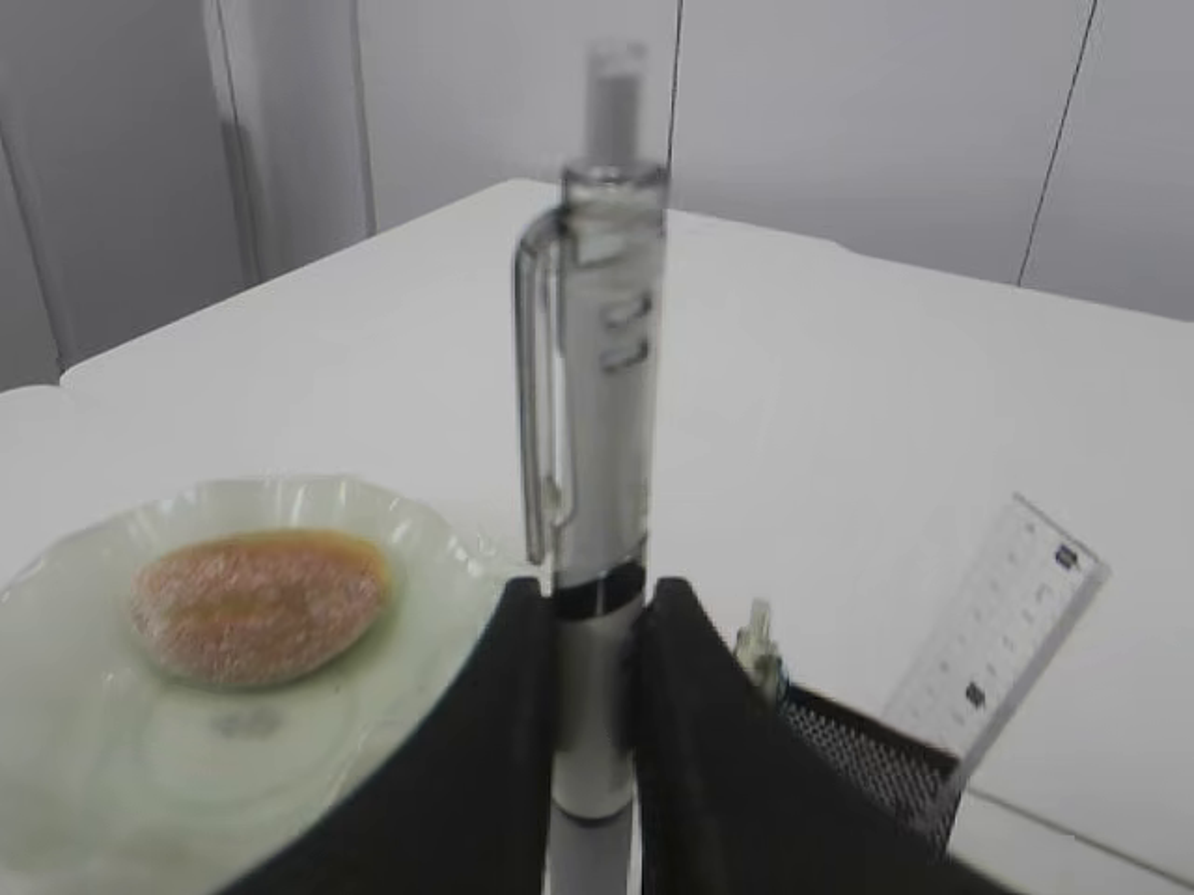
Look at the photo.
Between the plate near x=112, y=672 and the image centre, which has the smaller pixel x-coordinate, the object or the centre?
the object
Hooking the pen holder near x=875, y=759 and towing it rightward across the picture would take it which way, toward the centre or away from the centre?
away from the centre
